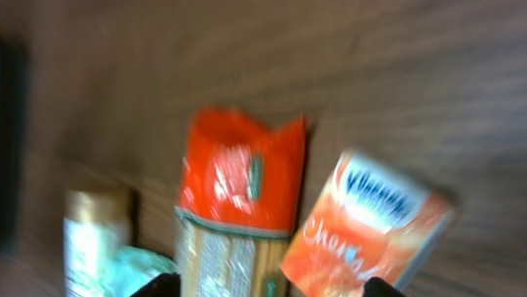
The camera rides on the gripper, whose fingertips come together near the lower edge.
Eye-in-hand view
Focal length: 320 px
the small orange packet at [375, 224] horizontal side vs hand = right
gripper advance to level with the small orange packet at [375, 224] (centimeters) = 4.1
